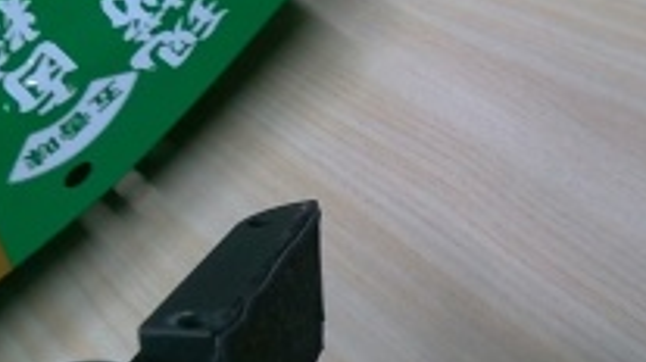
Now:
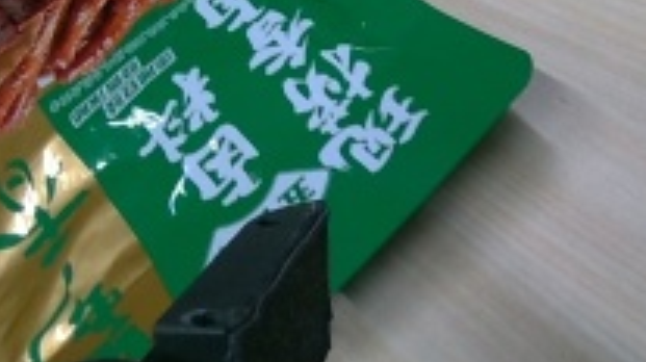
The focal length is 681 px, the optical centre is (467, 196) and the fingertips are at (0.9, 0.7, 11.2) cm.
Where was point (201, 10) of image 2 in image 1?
out of view
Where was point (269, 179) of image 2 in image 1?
[84, 87]
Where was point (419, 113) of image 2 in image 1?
[221, 12]
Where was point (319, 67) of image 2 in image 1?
out of view
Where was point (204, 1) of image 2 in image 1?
out of view
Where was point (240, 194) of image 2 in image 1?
[56, 103]
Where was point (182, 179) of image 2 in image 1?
[2, 95]
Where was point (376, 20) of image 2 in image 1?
out of view
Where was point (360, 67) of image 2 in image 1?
out of view
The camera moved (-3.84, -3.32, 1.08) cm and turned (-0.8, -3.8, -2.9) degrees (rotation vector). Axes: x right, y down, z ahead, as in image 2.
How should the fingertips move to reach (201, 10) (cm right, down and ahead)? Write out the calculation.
In image 1: out of view, so can't triangulate
Depth ≈ 21.4 cm
Right of the camera = (x - centre x) · depth / focal length = (201 - 467) · 21.4 / 681 = -8.4 cm
Down from the camera = (y - centre y) · depth / focal length = (10 - 196) · 21.4 / 681 = -5.8 cm
Offset = (right, down, depth) - fingertips = (-8.4, -5.8, 21.4) - (0.9, 0.7, 11.2) = (-9.3, -6.5, 10.2) cm
Between the fingers? no
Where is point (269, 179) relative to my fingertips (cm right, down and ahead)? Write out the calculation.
In image 1: (84, 87)
Lens distortion: small
With the camera's turn undone = (84, 87) rotated by (0.8, 3.8, 2.9) degrees = (146, 64)
Parallax in x = 146 - 269 = -123 px
Pixels from centre = 146 - 467 = -321 px
Depth = (focal length · move right - pixels from centre · move ahead) / parallax = (681 · (-3.84) - (-321) · 1.08) / (-123) = (-2615.04 - (-346.68)) / (-123) = -2268.36 / (-123) = 18.4 cm
Right of the camera = (x - centre x) · depth / focal length = (269 - 467) · 18.4 / 681 = -5.3 cm
Down from the camera = (y - centre y) · depth / focal length = (179 - 196) · 18.4 / 681 = -0.5 cm
Offset = (right, down, depth) - fingertips = (-5.3, -0.5, 18.4) - (0.9, 0.7, 11.2) = (-6.2, -1.2, 7.2) cm
Between the fingers? no
